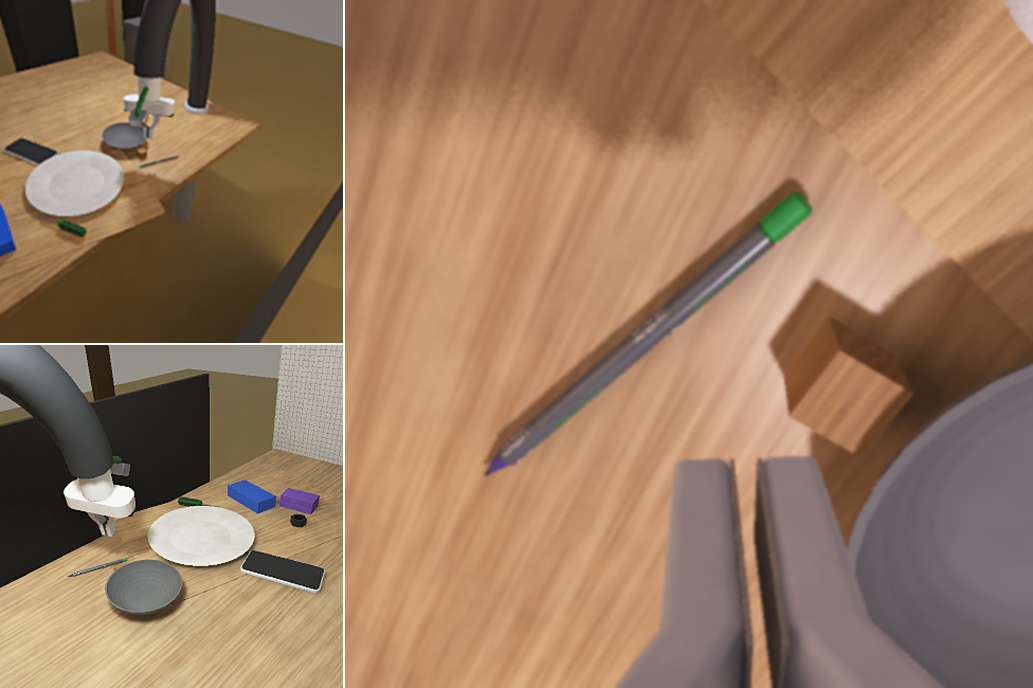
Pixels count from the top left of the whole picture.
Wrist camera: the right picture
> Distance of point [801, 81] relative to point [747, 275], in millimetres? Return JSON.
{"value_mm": 50}
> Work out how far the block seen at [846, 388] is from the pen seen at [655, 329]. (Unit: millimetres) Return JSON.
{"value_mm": 52}
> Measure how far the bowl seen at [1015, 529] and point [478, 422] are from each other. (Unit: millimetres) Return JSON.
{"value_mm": 166}
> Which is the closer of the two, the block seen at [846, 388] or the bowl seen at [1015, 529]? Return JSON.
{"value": "block"}
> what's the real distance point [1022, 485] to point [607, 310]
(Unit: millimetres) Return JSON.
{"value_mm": 131}
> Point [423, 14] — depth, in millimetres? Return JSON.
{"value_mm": 167}
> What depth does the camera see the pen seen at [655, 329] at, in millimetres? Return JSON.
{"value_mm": 190}
